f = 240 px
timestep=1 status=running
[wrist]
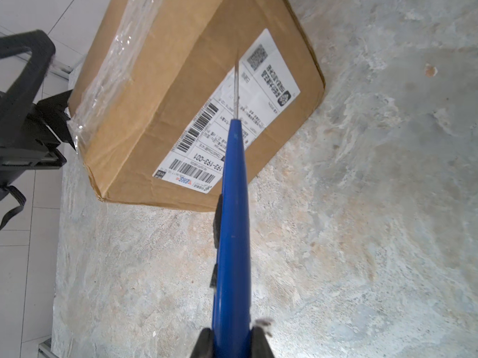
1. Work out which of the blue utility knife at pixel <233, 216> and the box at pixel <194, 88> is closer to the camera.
The blue utility knife
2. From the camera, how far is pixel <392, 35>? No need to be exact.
Approx. 9 in
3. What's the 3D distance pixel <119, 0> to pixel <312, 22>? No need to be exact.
Approx. 8 in
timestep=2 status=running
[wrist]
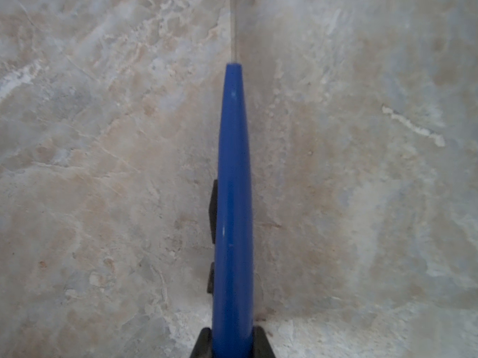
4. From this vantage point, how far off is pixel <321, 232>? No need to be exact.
Approx. 4 in
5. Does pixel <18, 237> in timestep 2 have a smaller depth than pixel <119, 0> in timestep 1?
Yes
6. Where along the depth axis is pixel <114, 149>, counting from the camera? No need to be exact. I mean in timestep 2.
Approx. 4 in
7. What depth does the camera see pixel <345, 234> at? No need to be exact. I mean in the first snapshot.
Approx. 9 in
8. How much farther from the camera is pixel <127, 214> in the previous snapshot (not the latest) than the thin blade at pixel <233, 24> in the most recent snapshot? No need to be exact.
13 in
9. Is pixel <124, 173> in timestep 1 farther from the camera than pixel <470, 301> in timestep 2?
Yes
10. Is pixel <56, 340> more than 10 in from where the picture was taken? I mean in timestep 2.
No
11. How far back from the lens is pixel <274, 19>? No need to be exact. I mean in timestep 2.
Approx. 4 in
